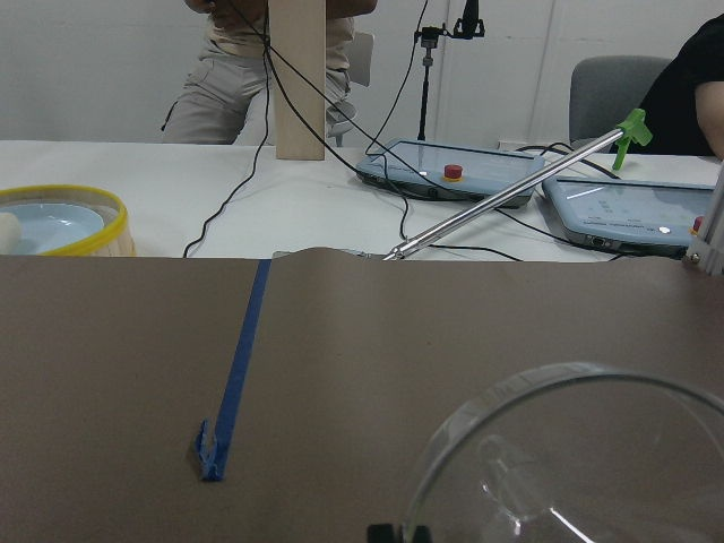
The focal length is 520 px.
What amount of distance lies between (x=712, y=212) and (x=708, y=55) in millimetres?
884

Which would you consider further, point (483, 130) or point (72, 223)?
point (483, 130)

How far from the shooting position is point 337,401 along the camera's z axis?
300mm

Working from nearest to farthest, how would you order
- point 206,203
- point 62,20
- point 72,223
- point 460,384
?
1. point 460,384
2. point 72,223
3. point 206,203
4. point 62,20

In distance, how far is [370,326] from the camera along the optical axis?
0.363 meters

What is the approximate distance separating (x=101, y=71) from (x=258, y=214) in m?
1.555

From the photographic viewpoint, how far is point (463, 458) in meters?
0.213

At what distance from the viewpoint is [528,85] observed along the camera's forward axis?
2057 mm

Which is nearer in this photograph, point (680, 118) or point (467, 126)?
point (680, 118)

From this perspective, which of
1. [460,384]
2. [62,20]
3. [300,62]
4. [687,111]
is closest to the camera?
[460,384]

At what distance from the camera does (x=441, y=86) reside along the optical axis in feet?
6.739

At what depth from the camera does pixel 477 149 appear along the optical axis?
958mm

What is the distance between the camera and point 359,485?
9.85 inches

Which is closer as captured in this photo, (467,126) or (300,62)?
(300,62)

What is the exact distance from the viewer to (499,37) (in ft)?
6.461

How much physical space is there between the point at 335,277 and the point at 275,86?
0.614 meters

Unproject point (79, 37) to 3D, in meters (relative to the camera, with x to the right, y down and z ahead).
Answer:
(-1.007, -0.842, 1.865)

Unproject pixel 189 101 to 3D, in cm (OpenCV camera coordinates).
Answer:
(-42.3, -42.4, 128.8)

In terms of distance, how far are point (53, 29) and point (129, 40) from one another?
0.863ft

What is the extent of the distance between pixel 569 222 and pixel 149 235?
561 millimetres

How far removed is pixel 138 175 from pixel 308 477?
0.772 metres

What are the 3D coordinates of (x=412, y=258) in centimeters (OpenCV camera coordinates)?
(6.3, -1.9, 65.7)

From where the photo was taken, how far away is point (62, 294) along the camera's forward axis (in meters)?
0.386
